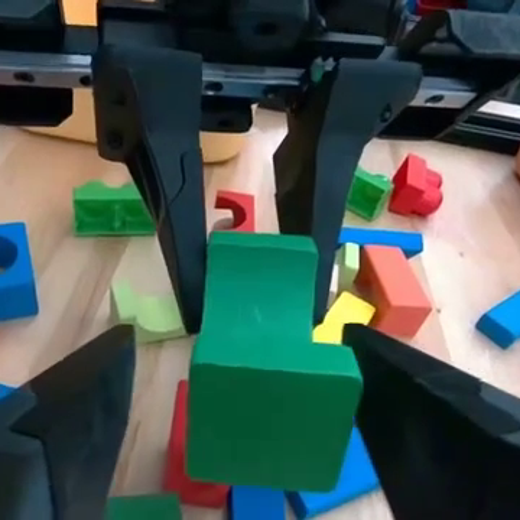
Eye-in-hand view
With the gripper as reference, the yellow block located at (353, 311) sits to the right.
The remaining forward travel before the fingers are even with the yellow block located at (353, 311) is 7.2 inches.
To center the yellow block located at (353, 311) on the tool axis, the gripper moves 3.7 inches to the right and 3.3 inches down.
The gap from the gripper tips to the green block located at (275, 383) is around 1.1 inches.
